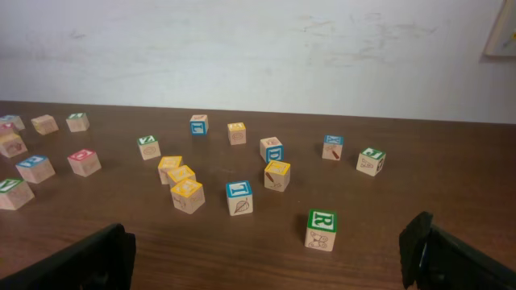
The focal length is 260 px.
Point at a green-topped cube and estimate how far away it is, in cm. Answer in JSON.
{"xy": [322, 229], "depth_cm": 27.7}
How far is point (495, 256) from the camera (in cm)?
28.5
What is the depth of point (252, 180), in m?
0.41
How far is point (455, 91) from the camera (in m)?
0.56
